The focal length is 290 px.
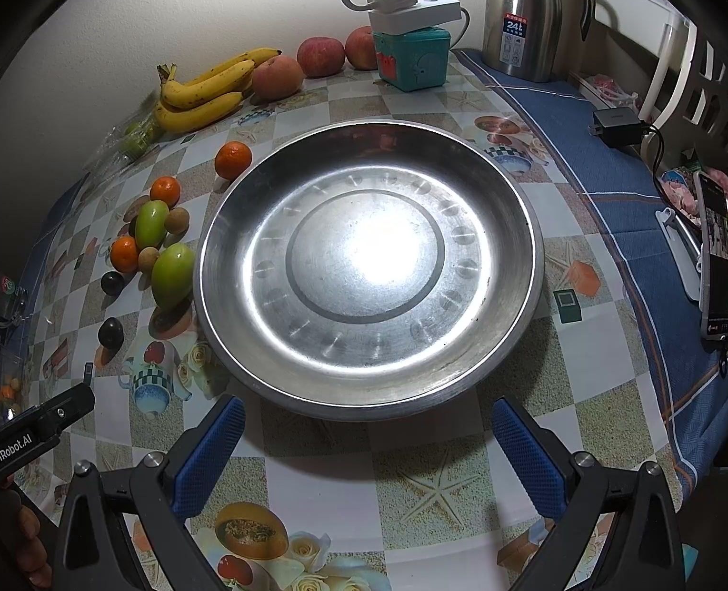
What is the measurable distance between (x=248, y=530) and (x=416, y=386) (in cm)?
14.3

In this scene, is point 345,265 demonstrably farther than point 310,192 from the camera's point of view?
No

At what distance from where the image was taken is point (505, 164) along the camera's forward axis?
23.2 centimetres

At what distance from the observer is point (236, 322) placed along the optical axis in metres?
0.180

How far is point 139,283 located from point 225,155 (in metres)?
0.152

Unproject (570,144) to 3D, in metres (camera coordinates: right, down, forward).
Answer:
(0.240, -0.182, 0.245)

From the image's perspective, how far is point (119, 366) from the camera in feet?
0.628

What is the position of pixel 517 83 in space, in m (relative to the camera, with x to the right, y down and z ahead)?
(0.232, -0.331, 0.315)

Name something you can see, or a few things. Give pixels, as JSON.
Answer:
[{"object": "steel kettle", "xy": [529, 30]}, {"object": "phone", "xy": [717, 257]}]

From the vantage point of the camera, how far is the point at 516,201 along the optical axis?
0.576 ft

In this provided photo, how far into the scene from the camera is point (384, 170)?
238 millimetres

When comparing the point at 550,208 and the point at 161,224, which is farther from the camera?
the point at 161,224

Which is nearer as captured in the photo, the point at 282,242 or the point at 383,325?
the point at 383,325

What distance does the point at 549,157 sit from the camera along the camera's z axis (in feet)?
0.767

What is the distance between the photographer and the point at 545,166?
229mm

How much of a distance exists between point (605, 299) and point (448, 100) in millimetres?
284

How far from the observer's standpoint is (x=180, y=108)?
0.323 m

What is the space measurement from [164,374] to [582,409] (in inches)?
11.92
